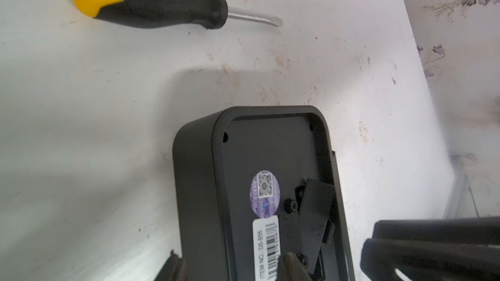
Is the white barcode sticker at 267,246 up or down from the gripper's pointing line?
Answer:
down
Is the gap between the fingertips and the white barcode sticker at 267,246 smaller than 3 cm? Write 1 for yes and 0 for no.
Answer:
0
